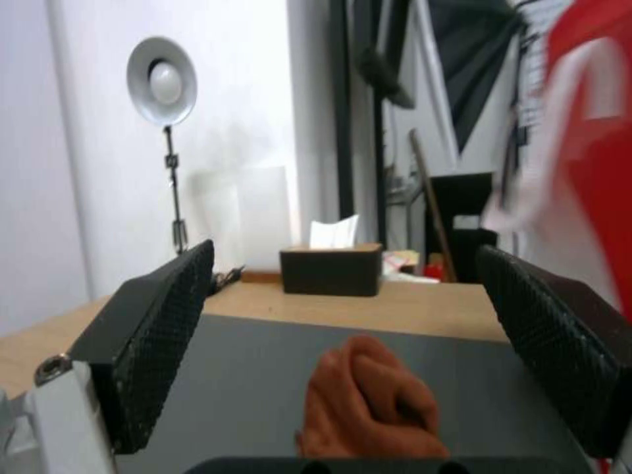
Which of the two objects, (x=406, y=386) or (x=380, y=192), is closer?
(x=406, y=386)

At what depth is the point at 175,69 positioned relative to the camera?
0.640 meters

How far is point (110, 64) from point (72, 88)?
0.652 ft

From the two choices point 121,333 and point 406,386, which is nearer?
point 121,333

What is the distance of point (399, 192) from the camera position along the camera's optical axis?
187.5 centimetres

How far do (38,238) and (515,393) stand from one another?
52.70 inches

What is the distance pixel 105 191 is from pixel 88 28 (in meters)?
0.395

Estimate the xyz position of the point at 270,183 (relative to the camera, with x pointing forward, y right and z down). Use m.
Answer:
(0.841, -0.128, -0.111)

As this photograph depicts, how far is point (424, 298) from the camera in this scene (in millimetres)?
691

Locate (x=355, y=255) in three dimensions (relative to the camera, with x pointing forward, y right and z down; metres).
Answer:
(0.724, 0.081, 0.025)

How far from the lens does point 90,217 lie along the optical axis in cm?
117.7

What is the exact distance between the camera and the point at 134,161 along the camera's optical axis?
3.455 feet

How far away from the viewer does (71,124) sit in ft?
3.679

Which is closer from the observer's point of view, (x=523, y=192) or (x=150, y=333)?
(x=150, y=333)

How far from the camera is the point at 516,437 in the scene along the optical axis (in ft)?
1.074

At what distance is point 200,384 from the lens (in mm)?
461

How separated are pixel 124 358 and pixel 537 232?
27.3cm

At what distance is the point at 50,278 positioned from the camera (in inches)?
42.02

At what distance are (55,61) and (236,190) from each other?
75.6cm

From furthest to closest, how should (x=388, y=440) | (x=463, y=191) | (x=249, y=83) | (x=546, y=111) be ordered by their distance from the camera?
(x=463, y=191) > (x=249, y=83) > (x=388, y=440) > (x=546, y=111)

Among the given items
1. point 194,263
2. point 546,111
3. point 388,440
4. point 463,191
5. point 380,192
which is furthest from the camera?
point 463,191

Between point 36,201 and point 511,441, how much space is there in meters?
1.349

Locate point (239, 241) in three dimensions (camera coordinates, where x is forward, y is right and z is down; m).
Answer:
(0.959, -0.236, 0.003)
